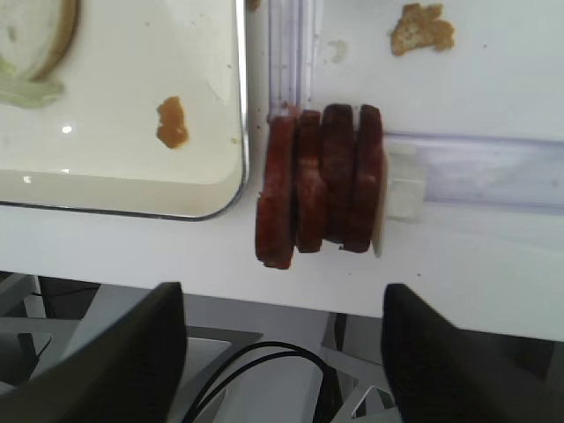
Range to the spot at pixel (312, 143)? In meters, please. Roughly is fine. ~0.16 m
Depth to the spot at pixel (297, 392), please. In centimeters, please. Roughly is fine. ~42 cm
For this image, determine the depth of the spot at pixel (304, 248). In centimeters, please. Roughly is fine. ~17 cm
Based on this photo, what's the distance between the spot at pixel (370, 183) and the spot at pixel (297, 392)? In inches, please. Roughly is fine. ~13 in
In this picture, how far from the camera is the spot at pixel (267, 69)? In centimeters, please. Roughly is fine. ~20 cm
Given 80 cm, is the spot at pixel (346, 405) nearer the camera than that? Yes
